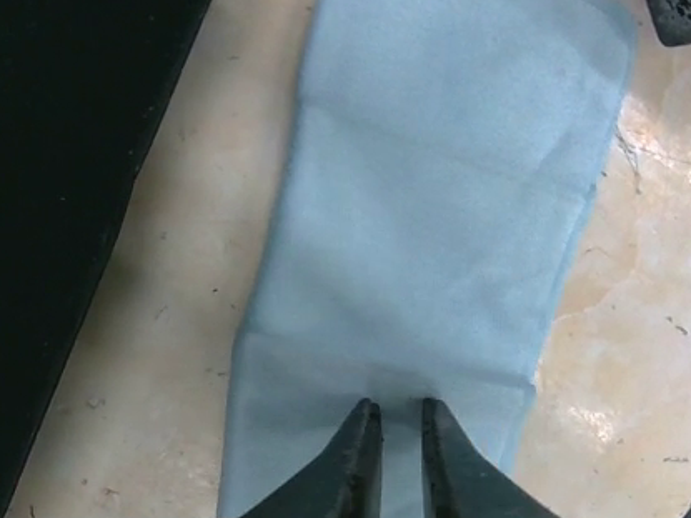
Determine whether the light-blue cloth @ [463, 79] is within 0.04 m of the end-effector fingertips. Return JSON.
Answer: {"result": false}
